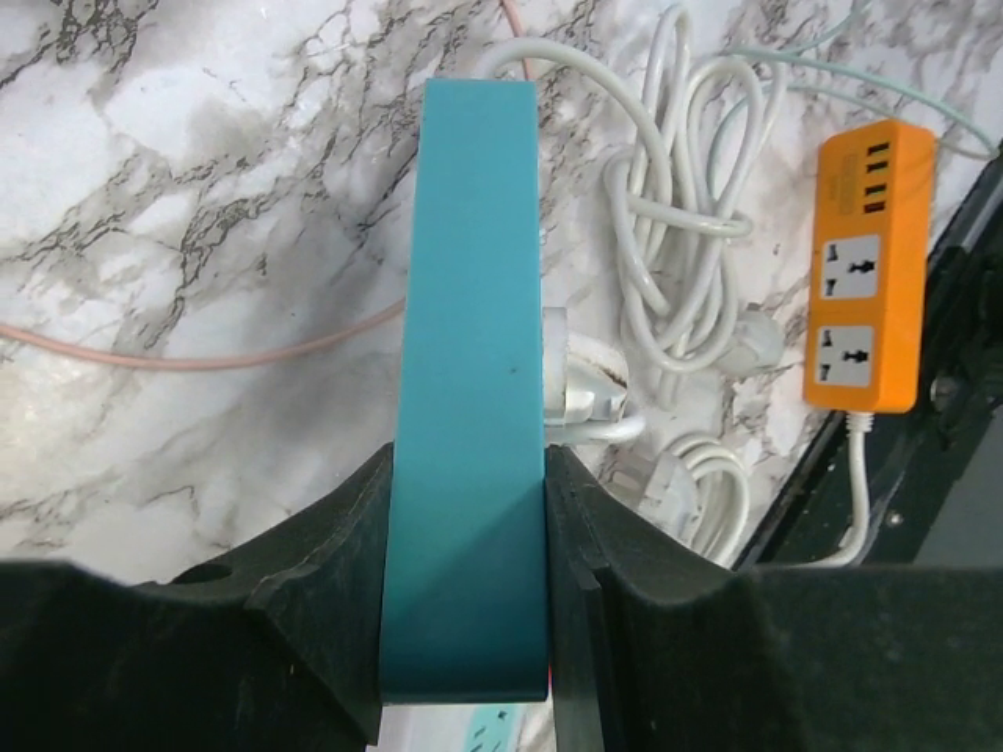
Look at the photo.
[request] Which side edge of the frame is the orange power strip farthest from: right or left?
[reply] left
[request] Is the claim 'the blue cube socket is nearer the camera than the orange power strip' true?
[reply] yes
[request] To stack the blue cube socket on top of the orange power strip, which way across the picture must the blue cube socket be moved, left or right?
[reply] right
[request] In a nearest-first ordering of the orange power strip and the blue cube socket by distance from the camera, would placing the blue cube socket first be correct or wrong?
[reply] correct
